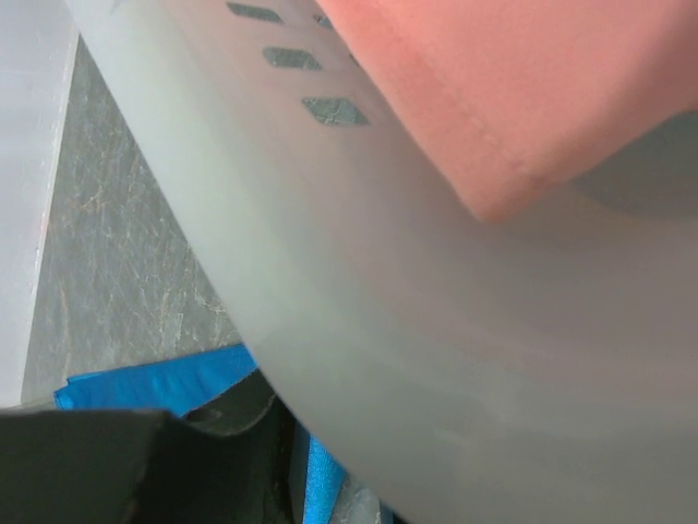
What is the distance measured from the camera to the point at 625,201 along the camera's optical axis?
0.346 feet

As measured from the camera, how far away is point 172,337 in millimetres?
284

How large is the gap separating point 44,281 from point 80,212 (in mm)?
168

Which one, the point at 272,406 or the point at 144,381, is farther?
the point at 144,381

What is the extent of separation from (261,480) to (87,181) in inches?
14.65

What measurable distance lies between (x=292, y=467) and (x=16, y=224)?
493 mm

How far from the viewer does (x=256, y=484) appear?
0.212 ft

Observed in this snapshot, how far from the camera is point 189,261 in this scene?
0.257 m

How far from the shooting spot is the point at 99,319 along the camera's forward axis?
1.229 ft

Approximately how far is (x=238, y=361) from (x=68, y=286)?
0.300 m

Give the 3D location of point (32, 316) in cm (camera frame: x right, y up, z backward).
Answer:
(-40.9, -6.9, -54.8)

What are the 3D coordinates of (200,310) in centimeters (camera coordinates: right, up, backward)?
(-8.8, -2.8, -25.6)

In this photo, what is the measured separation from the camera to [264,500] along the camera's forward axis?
7.1 cm

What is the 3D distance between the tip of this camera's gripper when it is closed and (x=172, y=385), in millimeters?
190

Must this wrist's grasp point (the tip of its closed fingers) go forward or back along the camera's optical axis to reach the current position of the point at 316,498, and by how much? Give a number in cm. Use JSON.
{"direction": "forward", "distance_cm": 4.2}

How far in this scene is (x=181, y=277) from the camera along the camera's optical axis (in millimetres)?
266

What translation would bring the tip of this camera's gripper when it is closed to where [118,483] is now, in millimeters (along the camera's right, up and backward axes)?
(-16, 4, 116)

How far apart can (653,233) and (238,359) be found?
0.634ft

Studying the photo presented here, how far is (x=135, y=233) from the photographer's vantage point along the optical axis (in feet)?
1.000

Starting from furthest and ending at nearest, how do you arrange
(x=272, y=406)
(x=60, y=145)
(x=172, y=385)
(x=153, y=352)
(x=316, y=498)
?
(x=60, y=145)
(x=153, y=352)
(x=172, y=385)
(x=316, y=498)
(x=272, y=406)

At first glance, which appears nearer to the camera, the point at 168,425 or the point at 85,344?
the point at 168,425

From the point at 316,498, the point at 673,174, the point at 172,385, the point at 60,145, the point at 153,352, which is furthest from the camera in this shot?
the point at 60,145

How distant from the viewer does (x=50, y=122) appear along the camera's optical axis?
38.8cm

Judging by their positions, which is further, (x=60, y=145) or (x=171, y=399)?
(x=60, y=145)

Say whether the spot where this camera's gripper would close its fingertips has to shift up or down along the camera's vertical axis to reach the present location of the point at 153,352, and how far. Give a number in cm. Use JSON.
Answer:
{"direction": "down", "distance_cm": 4.3}

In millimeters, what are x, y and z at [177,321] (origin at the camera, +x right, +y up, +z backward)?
(-111, -38, -277)

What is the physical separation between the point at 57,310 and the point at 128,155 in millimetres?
266
